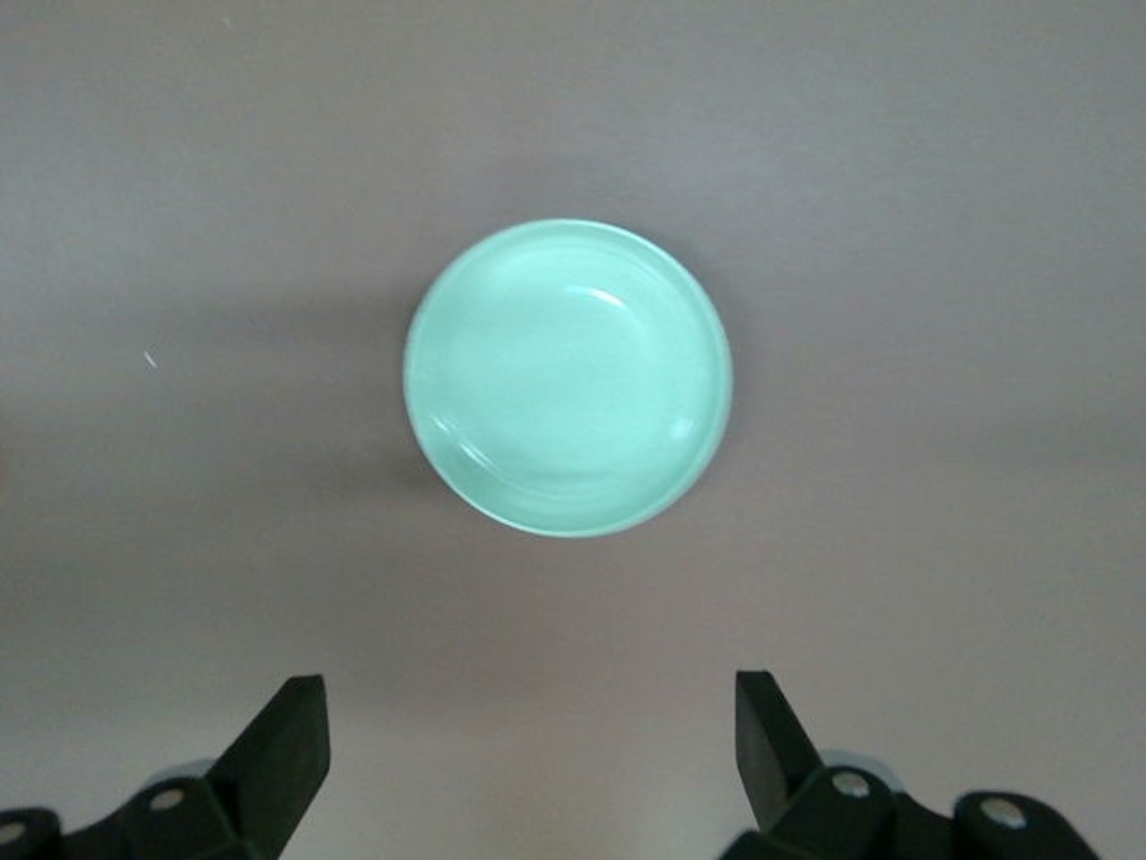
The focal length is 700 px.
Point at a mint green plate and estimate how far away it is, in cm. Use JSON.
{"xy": [566, 380], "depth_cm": 44.5}
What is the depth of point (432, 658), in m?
0.50
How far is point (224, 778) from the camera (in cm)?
11.3
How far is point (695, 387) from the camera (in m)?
0.44
